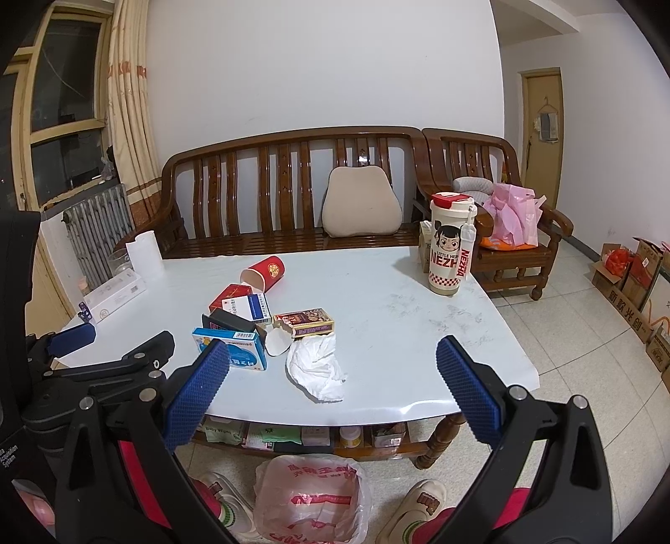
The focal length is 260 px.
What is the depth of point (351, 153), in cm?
142.8
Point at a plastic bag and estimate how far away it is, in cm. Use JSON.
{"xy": [513, 206], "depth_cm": 100.9}
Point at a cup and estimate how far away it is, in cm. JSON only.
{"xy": [266, 273], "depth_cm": 52.1}
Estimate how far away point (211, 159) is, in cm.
141.1
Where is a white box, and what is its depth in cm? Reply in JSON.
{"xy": [126, 291], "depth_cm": 51.1}
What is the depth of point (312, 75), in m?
1.205
